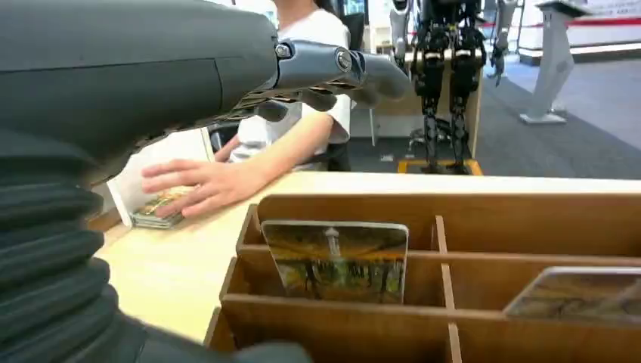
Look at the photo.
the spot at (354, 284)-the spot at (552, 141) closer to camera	spot at (354, 284)
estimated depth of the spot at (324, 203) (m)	0.171
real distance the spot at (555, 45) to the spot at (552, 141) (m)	0.776
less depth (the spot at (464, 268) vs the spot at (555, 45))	spot at (464, 268)
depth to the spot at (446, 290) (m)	0.135
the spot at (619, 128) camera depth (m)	2.529
